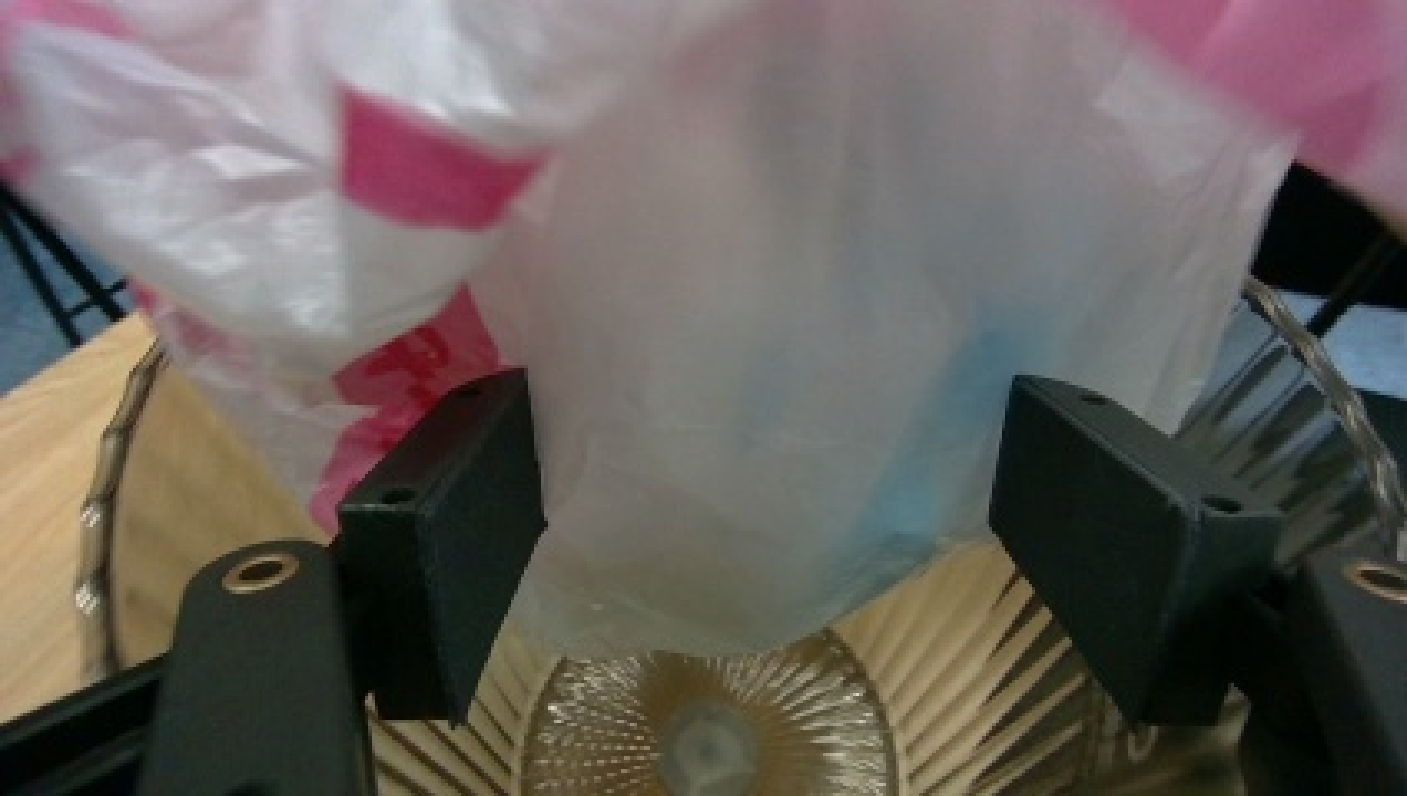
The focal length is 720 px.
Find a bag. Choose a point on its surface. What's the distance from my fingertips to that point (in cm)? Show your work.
Where the fingertips would meet: pixel (768, 439), depth: about 11.2 cm
Bag: pixel (784, 213), depth: about 9.4 cm
Forward = object depth - fingertip depth = 9.4 - 11.2 = -1.8 cm
Right of the fingertips: about 0.0 cm
Down from the fingertips: about -3.1 cm
Straight-line distance = sqrt(forward^2 + right^2 + down^2) = sqrt((-1.8)^2 + 0.0^2 + (-3.1)^2) = 3.6 cm
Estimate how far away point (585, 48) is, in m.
0.08
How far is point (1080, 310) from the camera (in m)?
0.11
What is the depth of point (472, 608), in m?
0.08
